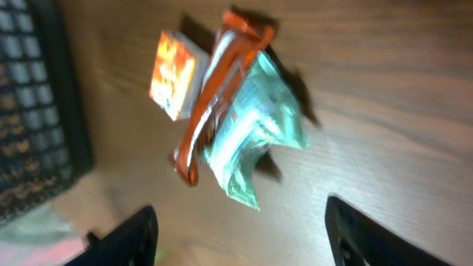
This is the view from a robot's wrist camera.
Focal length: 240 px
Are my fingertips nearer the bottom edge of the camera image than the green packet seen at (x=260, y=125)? Yes.
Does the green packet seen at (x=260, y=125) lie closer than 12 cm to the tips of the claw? Yes.
